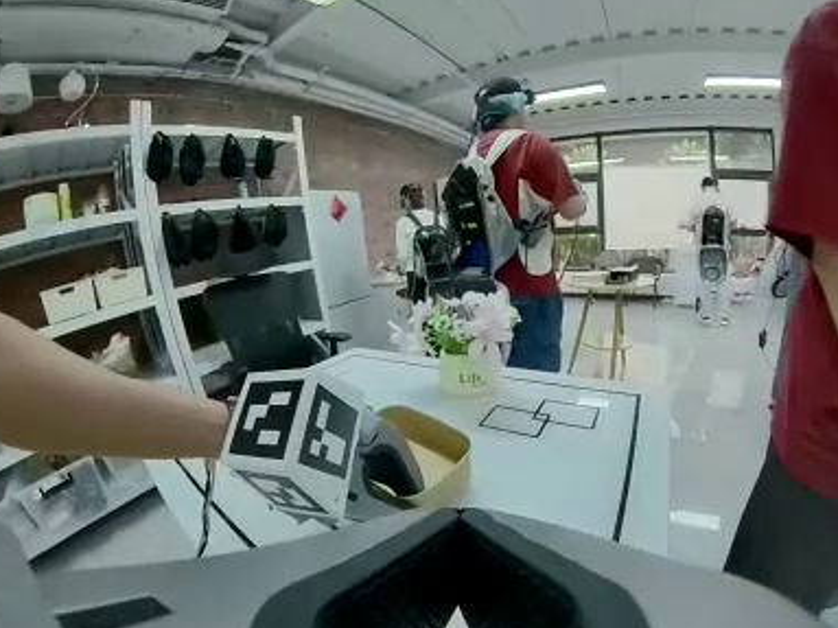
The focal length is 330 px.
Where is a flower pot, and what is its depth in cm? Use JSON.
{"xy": [464, 377], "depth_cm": 59.0}
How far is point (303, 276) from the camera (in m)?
2.20
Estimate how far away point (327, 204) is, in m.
2.24
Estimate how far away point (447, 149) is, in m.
4.68
